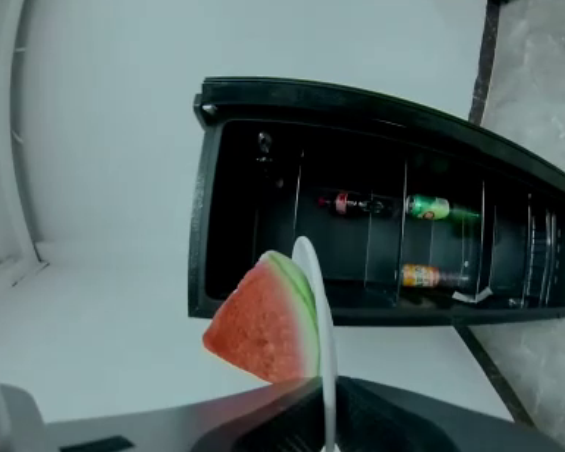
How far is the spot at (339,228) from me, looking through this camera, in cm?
roughly 56.5 cm
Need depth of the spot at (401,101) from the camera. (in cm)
roughly 30.4 cm
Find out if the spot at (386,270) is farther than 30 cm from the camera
yes
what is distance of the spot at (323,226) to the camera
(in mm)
roughly 569 mm
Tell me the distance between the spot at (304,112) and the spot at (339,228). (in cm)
roughly 30.3 cm
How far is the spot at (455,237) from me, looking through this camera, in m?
roughly 0.509 m
